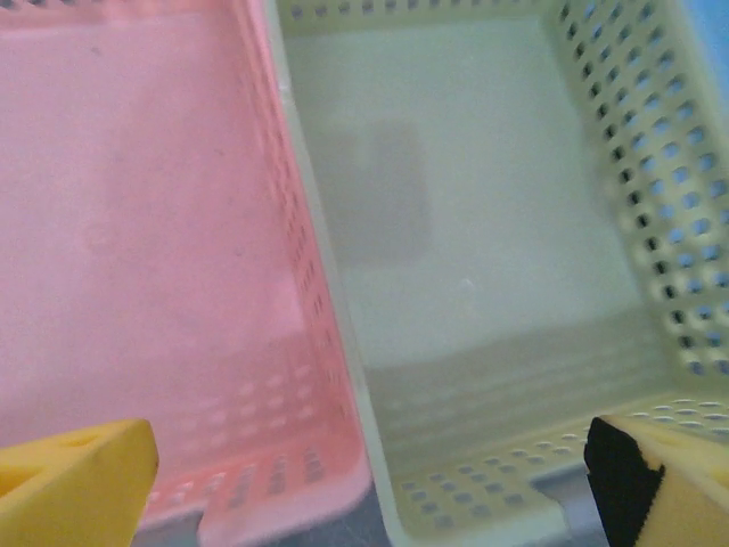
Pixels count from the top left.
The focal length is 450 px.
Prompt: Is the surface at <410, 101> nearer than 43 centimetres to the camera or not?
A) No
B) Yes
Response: B)

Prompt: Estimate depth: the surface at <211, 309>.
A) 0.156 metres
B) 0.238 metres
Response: B)

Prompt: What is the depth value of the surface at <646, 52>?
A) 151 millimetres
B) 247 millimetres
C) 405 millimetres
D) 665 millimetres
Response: B)

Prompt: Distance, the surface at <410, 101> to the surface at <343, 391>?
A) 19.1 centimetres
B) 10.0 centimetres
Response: A)

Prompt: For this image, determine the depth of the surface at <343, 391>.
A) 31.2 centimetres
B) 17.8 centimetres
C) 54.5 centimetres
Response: B)

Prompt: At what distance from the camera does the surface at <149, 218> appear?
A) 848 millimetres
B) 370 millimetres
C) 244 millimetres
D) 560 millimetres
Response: C)

